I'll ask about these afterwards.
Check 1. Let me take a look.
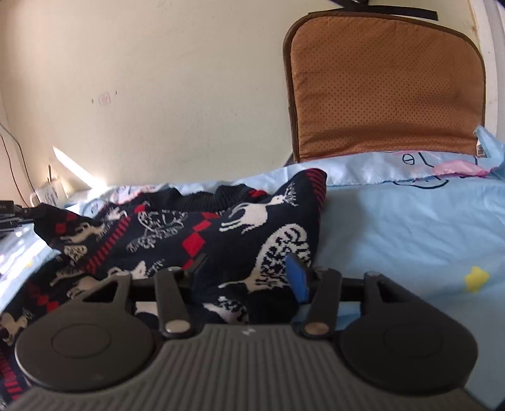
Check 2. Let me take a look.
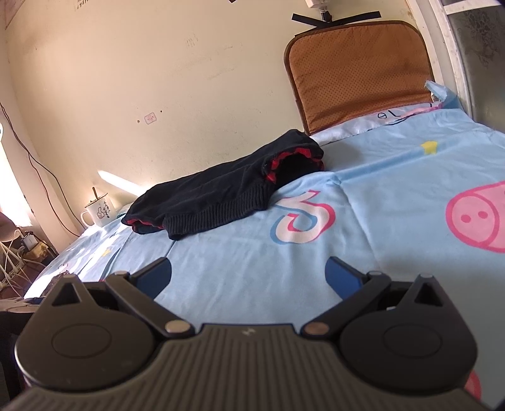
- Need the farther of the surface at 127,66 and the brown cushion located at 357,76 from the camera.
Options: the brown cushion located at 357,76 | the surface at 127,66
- the surface at 127,66
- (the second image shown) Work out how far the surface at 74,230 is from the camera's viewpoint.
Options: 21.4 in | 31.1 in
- 31.1 in
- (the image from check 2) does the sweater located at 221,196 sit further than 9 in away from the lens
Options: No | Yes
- Yes
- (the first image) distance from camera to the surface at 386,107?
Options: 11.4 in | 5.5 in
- 11.4 in
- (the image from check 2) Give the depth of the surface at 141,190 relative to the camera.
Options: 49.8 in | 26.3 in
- 26.3 in
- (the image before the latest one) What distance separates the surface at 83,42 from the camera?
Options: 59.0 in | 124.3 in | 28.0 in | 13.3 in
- 13.3 in
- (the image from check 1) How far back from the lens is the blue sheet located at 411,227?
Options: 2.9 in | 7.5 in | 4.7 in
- 7.5 in
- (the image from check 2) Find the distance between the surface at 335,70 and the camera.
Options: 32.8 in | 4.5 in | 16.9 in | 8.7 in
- 16.9 in
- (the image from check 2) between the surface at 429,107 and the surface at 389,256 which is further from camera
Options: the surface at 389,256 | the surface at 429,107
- the surface at 429,107
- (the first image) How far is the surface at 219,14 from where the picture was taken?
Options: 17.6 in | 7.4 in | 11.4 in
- 11.4 in
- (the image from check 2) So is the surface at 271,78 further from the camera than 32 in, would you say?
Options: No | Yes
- No
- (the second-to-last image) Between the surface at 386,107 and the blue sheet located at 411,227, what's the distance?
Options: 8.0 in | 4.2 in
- 8.0 in
